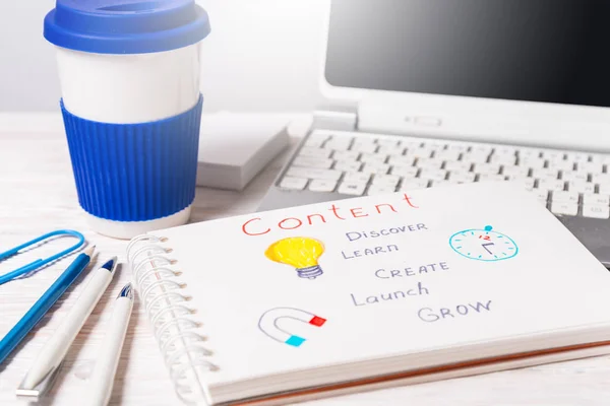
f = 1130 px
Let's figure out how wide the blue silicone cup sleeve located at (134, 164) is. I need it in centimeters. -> Approximately 7.0 cm.
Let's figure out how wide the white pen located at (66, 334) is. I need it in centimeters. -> Approximately 0.9 cm.
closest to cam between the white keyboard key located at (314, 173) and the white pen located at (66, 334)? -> The white pen.
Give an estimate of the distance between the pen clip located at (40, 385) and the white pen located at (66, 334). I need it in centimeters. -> Approximately 3.6 cm.
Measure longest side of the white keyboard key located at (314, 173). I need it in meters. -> Approximately 0.034 m.
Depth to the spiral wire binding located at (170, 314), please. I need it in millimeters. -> Approximately 549 mm.
